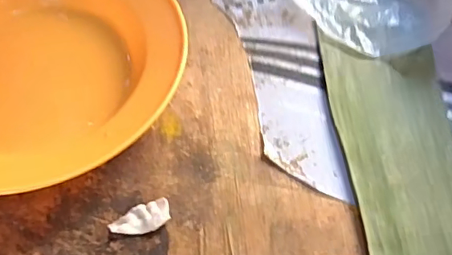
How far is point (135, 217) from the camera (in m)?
0.302
